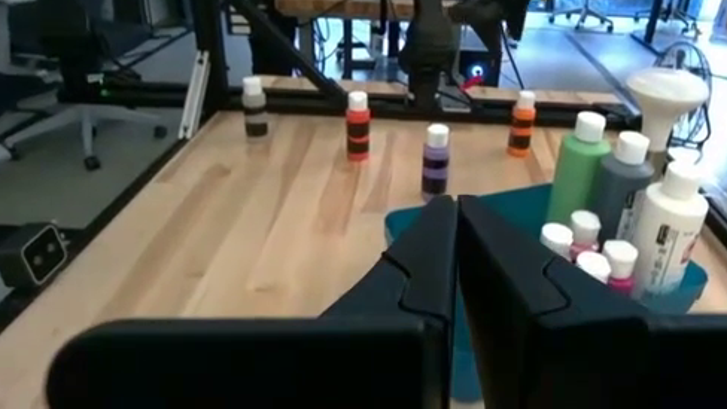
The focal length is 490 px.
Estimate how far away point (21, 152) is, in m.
2.142
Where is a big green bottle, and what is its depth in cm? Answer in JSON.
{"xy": [586, 147], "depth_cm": 47.9}
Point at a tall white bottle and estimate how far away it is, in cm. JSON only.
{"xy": [675, 207], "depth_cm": 39.1}
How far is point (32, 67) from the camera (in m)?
1.981
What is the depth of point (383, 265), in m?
0.072
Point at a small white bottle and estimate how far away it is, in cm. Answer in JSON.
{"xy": [556, 232], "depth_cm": 41.1}
